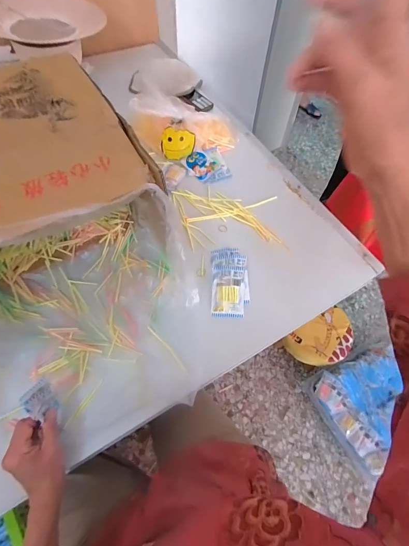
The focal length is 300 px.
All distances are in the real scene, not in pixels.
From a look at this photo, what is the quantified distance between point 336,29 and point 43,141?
400 millimetres

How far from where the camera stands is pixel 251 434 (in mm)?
1083

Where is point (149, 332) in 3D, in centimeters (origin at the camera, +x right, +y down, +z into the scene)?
(-10.3, 11.2, 56.7)

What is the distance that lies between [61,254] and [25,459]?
362 mm

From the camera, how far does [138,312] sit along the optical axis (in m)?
0.585

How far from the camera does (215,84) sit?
4.042ft

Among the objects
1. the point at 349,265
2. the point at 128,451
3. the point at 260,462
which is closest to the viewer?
the point at 260,462

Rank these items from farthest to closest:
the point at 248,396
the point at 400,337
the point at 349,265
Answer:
the point at 248,396
the point at 349,265
the point at 400,337

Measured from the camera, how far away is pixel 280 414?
3.670 ft

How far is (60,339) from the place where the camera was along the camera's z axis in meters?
0.554

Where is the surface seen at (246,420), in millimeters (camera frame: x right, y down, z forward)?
(155, 537, 1100)

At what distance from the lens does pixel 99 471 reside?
0.589 metres

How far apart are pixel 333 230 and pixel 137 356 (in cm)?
51.8

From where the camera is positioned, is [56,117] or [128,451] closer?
[56,117]

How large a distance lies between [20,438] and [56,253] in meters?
0.338

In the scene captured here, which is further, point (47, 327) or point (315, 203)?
point (315, 203)

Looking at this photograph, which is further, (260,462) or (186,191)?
(186,191)

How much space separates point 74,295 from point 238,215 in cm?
40.3

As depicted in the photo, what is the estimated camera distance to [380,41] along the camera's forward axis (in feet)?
0.647

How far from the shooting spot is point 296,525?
9.37 inches

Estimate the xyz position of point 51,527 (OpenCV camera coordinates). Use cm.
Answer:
(-19.9, 33.0, 40.4)

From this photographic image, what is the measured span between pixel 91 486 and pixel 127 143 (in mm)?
613

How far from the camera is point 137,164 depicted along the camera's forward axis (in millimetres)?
439
